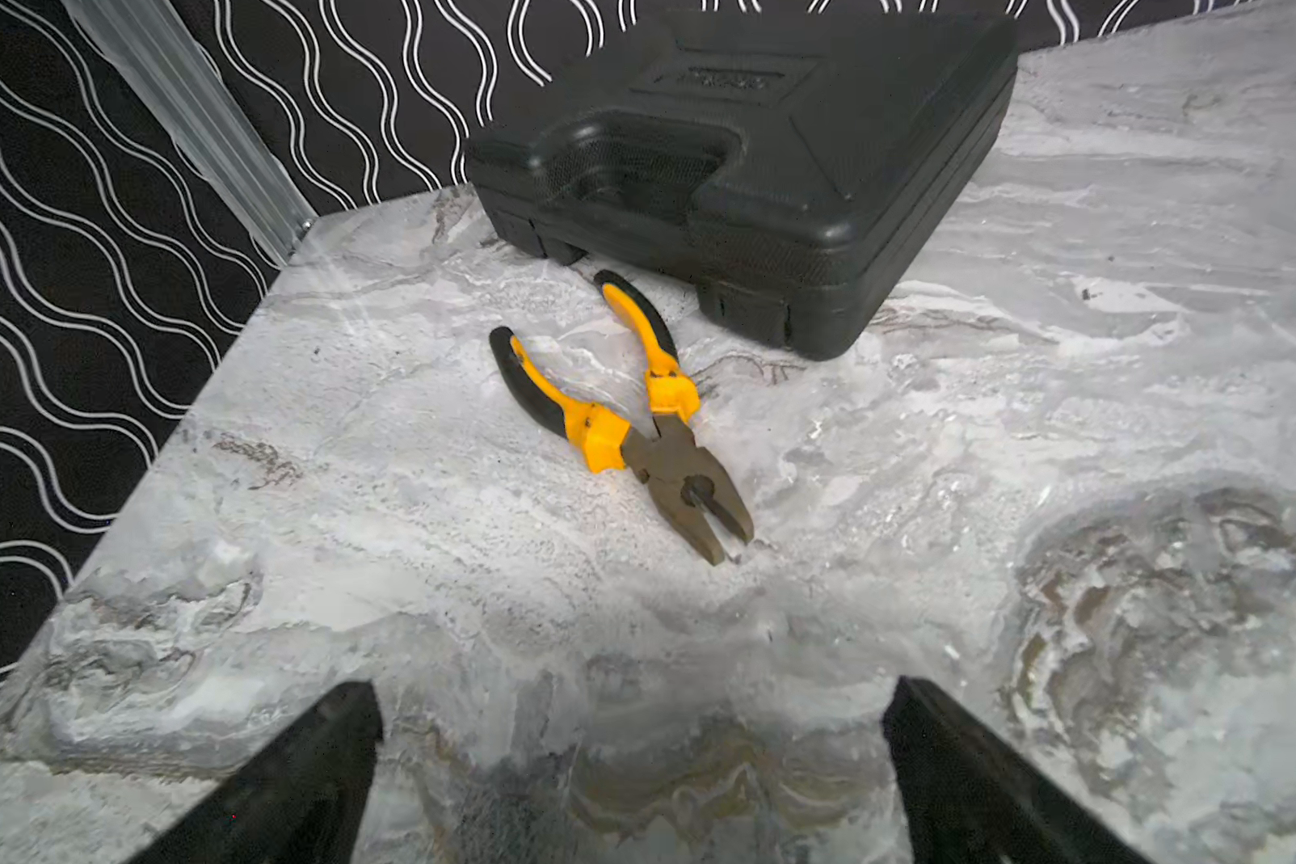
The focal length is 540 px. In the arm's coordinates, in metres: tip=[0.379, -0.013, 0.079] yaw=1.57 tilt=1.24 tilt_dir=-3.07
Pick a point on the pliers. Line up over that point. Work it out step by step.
Pliers: pixel (671, 461)
Spot straight below the gripper: (690, 801)
Gap right in the picture ≈ 0.002 m
Gap up in the picture ≈ 0.093 m
Picture right, in the arm's axes = (cos(yaw), sin(yaw)) = (cos(1.57), sin(1.57)) = (0.001, 1.000)
Picture up, in the arm's axes = (-sin(yaw), cos(yaw)) = (-1.000, 0.001)
Move = gap right × picture right + gap up × picture up = 0.002 × (0.001, 1.000) + 0.093 × (-1.000, 0.001) = (-0.093, 0.002) m
Target = tip + move = (0.379, -0.013) + (-0.093, 0.002) = (0.286, -0.011) m
Distance to move = √((-0.093)² + 0.002²) = 0.093 m
Already lined up (within 0.02 m)? 0.093 ≥ 0.02, so no
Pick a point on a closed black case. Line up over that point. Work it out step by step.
Closed black case: pixel (754, 167)
Spot straight below the gripper: (690, 801)
Gap right in the picture ≈ 0.048 m
Gap up in the picture ≈ 0.185 m
Picture right, in the arm's axes = (cos(yaw), sin(yaw)) = (cos(1.57), sin(1.57)) = (0.001, 1.000)
Picture up, in the arm's axes = (-sin(yaw), cos(yaw)) = (-1.000, 0.001)
Move = gap right × picture right + gap up × picture up = 0.048 × (0.001, 1.000) + 0.185 × (-1.000, 0.001) = (-0.185, 0.048) m
Target = tip + move = (0.379, -0.013) + (-0.185, 0.048) = (0.194, 0.035) m
Distance to move = √((-0.185)² + 0.048²) = 0.191 m
Already lined up (within 0.02 m)? 0.191 ≥ 0.02, so no
